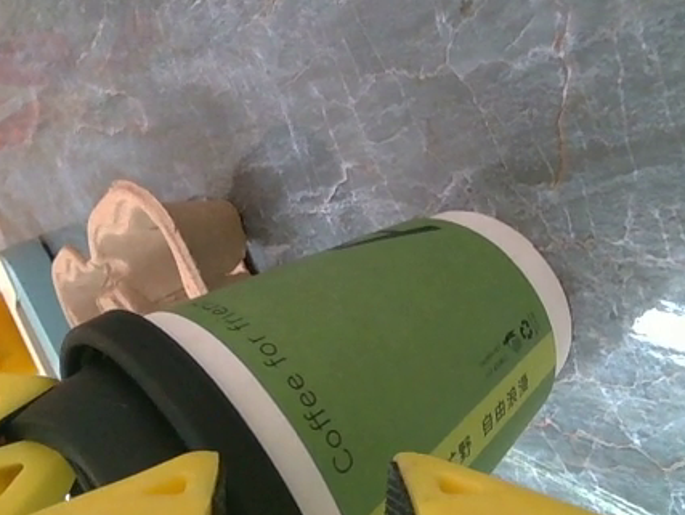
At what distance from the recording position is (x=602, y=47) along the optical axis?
138 mm

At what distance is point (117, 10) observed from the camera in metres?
0.285

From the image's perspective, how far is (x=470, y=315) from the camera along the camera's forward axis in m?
0.140

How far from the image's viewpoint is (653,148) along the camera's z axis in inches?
5.46

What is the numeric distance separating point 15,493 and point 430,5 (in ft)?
0.479

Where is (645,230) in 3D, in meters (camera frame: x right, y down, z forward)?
(0.070, -0.006, 0.147)

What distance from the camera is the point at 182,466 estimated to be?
0.083 m

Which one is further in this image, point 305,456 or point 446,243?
point 446,243

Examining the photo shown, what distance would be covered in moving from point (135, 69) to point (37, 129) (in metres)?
0.180

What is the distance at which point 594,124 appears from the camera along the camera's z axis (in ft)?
0.479

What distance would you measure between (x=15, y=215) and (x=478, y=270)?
1.788ft

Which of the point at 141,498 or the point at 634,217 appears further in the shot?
the point at 634,217

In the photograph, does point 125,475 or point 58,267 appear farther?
point 58,267

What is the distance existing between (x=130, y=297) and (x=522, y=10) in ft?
0.754

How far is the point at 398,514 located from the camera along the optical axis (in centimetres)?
8.7

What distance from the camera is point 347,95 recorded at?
0.200 m

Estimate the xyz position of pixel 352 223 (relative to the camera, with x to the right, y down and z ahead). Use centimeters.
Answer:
(0.3, -1.2, 22.2)
